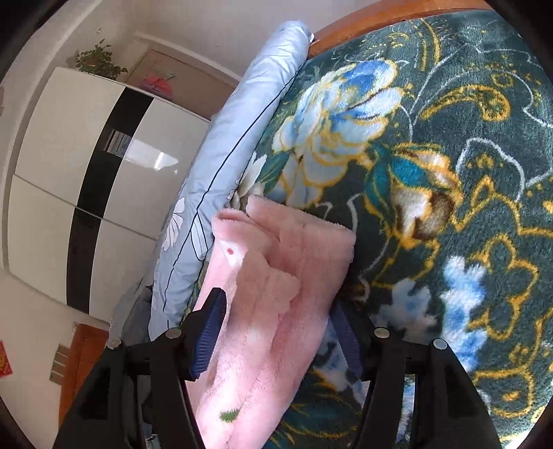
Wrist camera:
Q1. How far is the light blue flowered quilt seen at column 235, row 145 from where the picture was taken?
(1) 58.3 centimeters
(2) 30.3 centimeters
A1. (2)

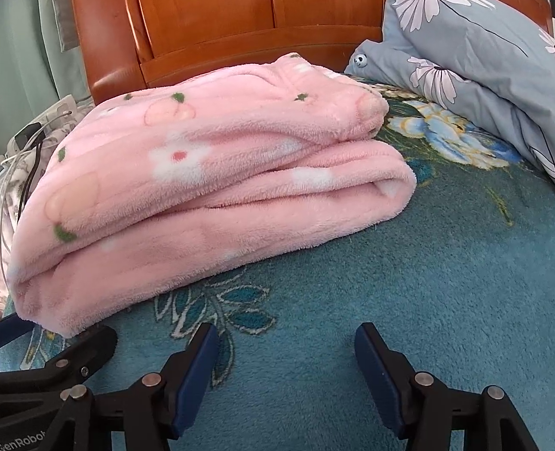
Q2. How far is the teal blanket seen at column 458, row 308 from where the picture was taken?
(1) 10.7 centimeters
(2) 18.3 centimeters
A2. (1)

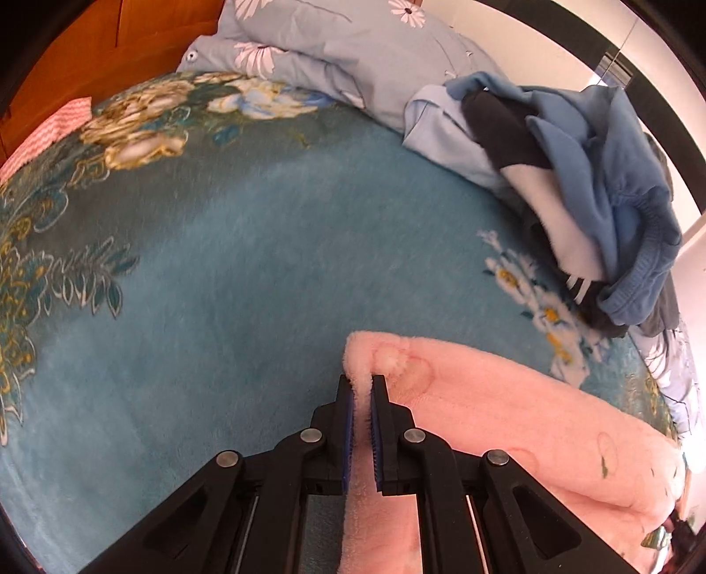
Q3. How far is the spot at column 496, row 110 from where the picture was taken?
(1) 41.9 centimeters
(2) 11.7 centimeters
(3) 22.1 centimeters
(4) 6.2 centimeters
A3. (3)

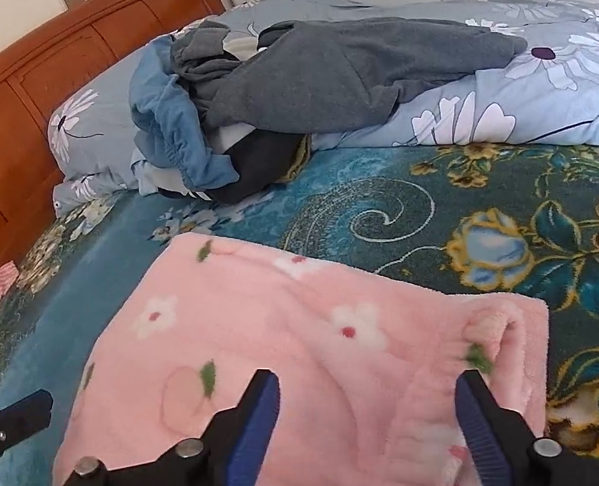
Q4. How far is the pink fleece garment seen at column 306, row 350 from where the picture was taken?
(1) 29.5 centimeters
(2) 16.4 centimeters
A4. (2)

